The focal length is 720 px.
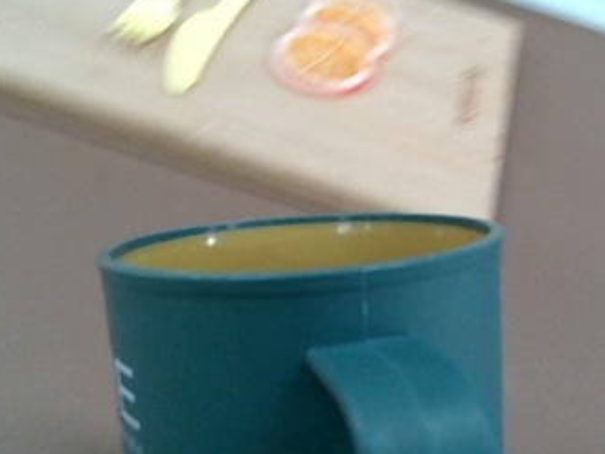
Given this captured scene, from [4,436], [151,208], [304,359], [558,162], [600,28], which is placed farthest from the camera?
[600,28]

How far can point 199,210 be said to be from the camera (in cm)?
33.1

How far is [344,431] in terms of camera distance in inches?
4.15

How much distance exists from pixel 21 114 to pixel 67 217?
0.250 ft

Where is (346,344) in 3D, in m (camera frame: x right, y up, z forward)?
(0.007, -0.017, 0.105)

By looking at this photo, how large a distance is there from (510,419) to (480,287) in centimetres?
17.2

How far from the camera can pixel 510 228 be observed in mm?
359

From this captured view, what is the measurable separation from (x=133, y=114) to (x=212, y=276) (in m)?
0.260

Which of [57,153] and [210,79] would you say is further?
[210,79]

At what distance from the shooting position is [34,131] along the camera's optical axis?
0.351 m

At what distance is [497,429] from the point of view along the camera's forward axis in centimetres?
15.6

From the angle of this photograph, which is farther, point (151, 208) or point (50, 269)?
point (151, 208)

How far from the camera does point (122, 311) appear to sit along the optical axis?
0.385 feet

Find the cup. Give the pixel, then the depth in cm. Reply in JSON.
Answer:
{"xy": [306, 425], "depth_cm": 10.6}

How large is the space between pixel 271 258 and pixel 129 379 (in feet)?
0.179

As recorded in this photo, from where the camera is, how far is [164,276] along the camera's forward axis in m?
0.108

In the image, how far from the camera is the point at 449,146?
377 millimetres

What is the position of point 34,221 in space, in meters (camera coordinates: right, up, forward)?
(-0.112, 0.002, 0.309)
